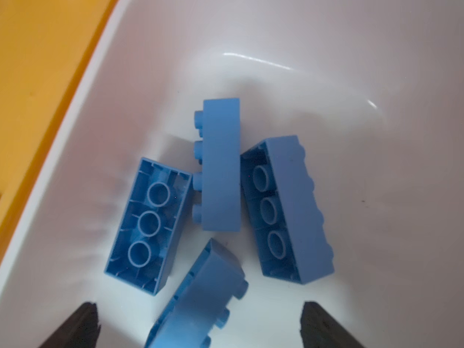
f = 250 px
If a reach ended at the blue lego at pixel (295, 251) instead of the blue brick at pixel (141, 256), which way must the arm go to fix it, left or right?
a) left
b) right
a
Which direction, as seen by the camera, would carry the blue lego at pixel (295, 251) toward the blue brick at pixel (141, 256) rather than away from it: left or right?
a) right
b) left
b
